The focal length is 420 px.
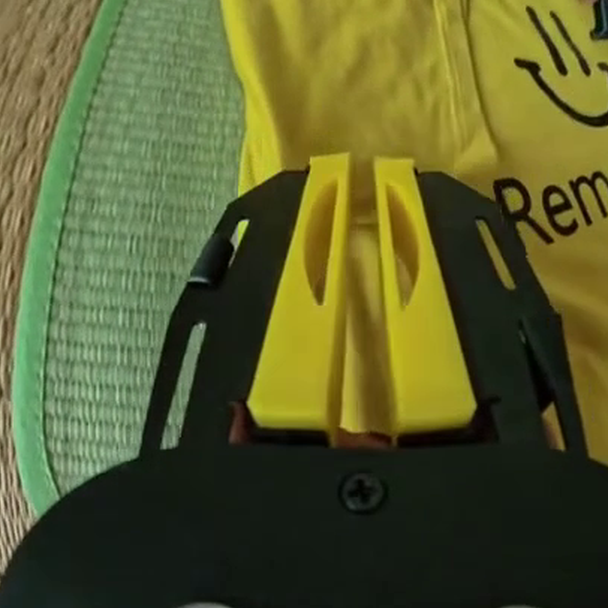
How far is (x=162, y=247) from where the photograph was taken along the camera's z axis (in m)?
0.320

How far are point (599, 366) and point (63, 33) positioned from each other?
671mm

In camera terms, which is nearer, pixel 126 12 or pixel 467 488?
pixel 467 488

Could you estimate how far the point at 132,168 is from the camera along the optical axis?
0.322 metres

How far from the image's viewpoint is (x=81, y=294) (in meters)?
0.303

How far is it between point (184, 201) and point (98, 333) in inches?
4.85

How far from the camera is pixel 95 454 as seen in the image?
0.290 metres

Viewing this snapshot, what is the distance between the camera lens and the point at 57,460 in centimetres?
28.3

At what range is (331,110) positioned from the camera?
0.361 metres

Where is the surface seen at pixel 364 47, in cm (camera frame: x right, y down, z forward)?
(6.0, -26.7, 38.2)

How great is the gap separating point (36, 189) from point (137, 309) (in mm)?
131

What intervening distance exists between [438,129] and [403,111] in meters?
0.045

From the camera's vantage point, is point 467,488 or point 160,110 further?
point 160,110

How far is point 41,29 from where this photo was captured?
0.312m

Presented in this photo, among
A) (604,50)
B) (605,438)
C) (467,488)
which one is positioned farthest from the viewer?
(604,50)

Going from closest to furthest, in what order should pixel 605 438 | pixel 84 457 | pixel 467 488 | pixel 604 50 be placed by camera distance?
pixel 467 488, pixel 84 457, pixel 605 438, pixel 604 50

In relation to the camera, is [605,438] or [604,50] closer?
[605,438]

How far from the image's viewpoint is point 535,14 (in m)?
0.484

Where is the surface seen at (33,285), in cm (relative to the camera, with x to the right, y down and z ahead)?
(-20.7, -0.2, 29.4)

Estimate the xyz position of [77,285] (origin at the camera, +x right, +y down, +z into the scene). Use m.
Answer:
(-0.173, -0.005, 0.303)

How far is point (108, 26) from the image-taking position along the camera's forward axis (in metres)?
0.328

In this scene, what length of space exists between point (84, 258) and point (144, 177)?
81 mm

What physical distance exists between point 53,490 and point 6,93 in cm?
32.7
